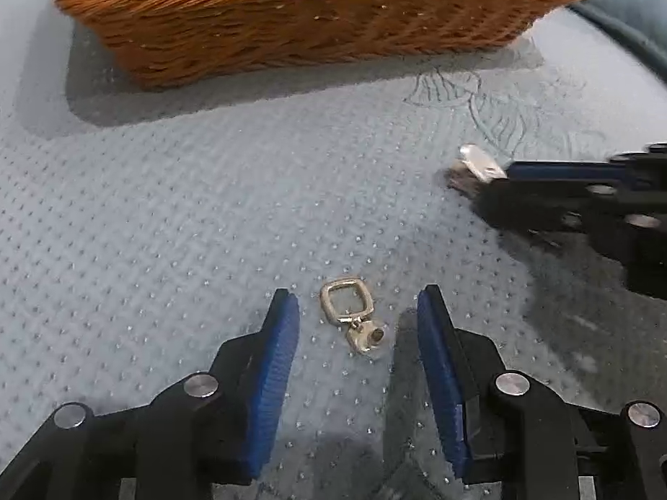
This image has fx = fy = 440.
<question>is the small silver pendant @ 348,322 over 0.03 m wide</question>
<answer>No</answer>
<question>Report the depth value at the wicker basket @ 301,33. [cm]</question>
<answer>19.1 cm</answer>
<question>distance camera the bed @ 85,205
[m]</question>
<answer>0.139 m</answer>
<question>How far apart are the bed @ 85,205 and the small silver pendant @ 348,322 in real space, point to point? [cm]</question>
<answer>10.3 cm</answer>
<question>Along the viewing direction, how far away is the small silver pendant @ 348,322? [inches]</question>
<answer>5.0 in</answer>
